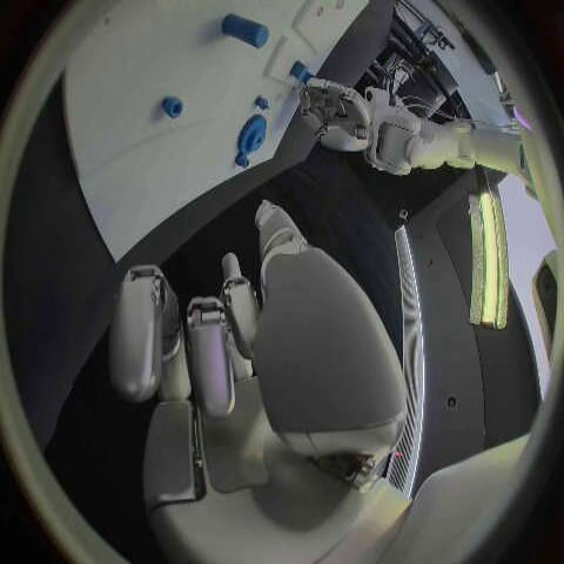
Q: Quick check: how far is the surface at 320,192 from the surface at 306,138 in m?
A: 1.00 meters.
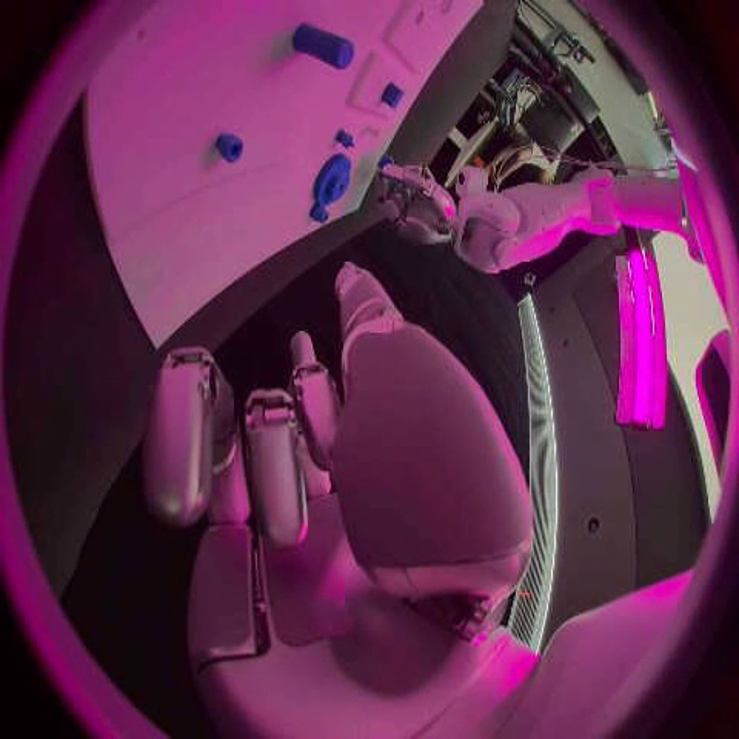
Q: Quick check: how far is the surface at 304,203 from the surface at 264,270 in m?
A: 0.09 meters.
